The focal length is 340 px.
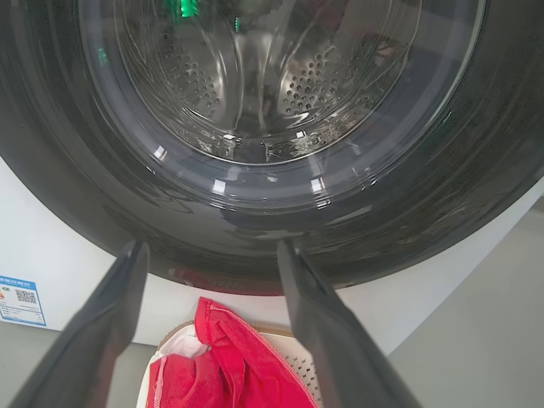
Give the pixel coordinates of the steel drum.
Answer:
(254, 78)

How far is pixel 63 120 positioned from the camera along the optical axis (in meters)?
0.256

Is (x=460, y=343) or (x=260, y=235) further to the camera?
(x=460, y=343)

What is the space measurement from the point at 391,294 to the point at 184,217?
0.277 meters

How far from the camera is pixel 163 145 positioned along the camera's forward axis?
0.329 m

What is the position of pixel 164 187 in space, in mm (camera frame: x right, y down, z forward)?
(-108, -16, 328)

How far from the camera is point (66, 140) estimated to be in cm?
26.4

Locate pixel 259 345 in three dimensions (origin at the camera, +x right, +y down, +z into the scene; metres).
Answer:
(-0.017, 0.179, 0.435)

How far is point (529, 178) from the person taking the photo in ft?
0.982

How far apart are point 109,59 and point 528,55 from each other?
1.037ft

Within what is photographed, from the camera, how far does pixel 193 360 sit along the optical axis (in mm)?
407

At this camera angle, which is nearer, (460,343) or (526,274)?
(460,343)

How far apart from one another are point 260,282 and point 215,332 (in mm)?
104

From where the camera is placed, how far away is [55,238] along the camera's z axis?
1.188ft

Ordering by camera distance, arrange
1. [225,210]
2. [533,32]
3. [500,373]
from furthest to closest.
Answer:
[500,373] → [225,210] → [533,32]

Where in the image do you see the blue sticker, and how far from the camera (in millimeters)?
[16,296], 424 millimeters

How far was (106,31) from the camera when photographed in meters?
0.256

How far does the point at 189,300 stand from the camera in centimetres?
43.7

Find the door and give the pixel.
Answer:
[33,160]

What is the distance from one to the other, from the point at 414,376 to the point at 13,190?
2.229 ft
